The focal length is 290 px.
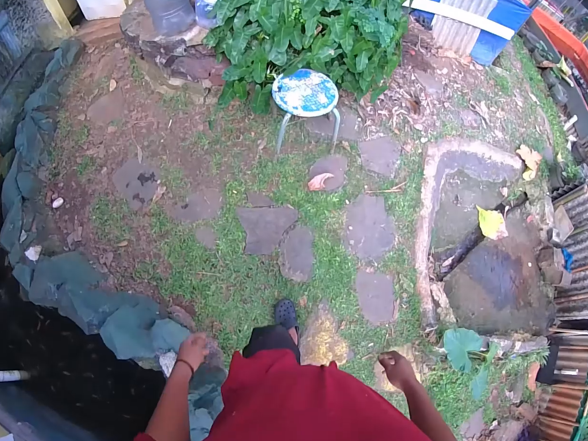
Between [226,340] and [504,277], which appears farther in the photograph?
[504,277]

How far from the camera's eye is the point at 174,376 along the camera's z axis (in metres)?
0.510

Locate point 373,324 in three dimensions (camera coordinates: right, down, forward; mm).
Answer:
(437, 564, 1493)

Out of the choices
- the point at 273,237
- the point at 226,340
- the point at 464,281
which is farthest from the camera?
the point at 464,281

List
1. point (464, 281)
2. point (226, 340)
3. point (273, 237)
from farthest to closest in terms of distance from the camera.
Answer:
point (464, 281), point (273, 237), point (226, 340)

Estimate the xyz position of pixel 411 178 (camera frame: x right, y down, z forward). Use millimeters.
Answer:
(751, -282, 1767)

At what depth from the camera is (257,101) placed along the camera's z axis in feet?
4.470

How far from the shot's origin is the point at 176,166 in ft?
5.532

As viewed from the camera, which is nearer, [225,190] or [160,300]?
[160,300]

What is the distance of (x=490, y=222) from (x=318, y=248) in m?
1.364

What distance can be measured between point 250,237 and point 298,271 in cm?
31.5

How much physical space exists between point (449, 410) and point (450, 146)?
6.079ft

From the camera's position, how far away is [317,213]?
163.3 cm

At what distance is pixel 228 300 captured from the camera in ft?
4.885

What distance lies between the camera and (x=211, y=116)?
1818mm

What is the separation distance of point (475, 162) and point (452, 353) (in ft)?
4.803

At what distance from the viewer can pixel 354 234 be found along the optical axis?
1.625m

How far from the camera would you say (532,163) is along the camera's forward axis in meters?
1.856

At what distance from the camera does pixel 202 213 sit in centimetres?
160.4

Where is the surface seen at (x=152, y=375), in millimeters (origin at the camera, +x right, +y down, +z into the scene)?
(-782, 816, 1295)

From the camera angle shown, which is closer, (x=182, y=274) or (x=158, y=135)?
(x=182, y=274)

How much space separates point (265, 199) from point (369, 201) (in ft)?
1.965

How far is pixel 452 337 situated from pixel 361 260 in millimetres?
653
